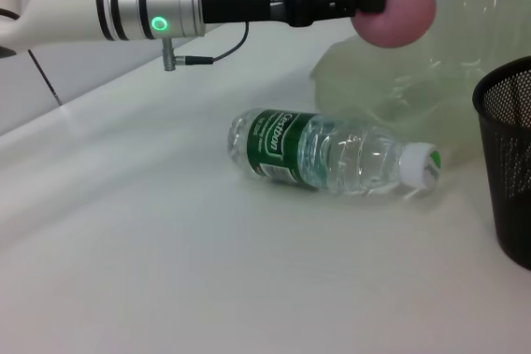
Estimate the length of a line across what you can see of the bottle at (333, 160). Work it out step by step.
Real size ≈ 5.7 cm
Endpoints: (329, 190), (339, 118)
Apparent size = √((339 − 329)² + (190 − 118)²) = 73 px
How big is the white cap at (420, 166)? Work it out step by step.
Real size ≈ 3.2 cm
Endpoints: (420, 143), (420, 189)
Apparent size = 189 − 143 = 46 px
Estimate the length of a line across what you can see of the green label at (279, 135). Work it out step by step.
Real size ≈ 5.7 cm
Endpoints: (276, 179), (282, 111)
Apparent size = √((282 − 276)² + (179 − 111)²) = 68 px
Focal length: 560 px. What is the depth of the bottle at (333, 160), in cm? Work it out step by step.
Depth = focal length × real size ÷ apparent size = 560 × 5.7 ÷ 73 = 43.7 cm
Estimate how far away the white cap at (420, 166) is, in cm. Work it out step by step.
Depth = focal length × real size ÷ apparent size = 560 × 3.2 ÷ 46 = 39.0 cm
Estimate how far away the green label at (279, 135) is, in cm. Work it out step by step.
Depth = focal length × real size ÷ apparent size = 560 × 5.7 ÷ 68 = 46.9 cm
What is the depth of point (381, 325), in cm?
34.0
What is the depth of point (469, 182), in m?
0.421
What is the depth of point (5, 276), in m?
0.523
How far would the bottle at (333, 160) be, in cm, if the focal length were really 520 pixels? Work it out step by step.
Depth = focal length × real size ÷ apparent size = 520 × 5.7 ÷ 73 = 40.6 cm
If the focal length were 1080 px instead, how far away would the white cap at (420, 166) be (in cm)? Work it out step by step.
Depth = focal length × real size ÷ apparent size = 1080 × 3.2 ÷ 46 = 75.1 cm
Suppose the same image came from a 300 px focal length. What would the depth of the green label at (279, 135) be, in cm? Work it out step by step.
Depth = focal length × real size ÷ apparent size = 300 × 5.7 ÷ 68 = 25.1 cm
